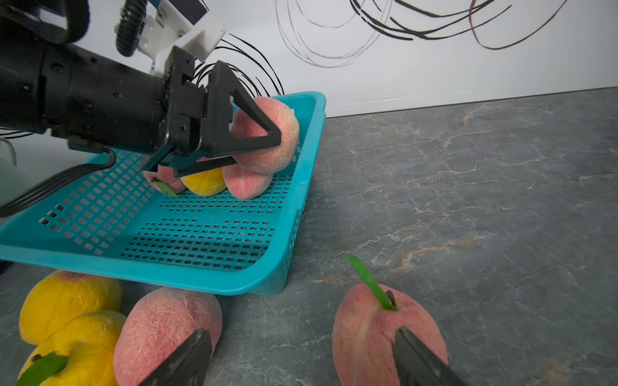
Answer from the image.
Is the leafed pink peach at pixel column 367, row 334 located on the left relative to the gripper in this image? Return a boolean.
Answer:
False
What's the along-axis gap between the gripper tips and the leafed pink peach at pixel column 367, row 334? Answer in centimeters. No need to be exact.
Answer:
2 centimeters.
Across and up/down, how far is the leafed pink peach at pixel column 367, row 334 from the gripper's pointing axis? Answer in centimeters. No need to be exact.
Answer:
Right by 4 centimeters and down by 5 centimeters.
